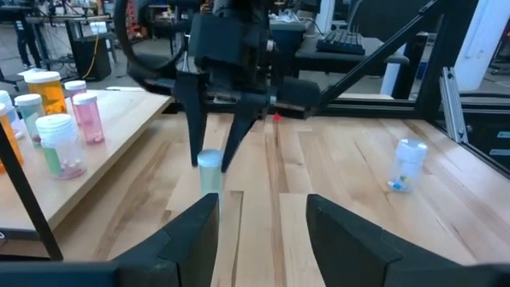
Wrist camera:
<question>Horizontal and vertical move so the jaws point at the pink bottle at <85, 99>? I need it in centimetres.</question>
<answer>20.0 cm left, then 0.6 cm up</answer>
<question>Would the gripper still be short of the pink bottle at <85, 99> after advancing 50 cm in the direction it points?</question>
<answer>no</answer>
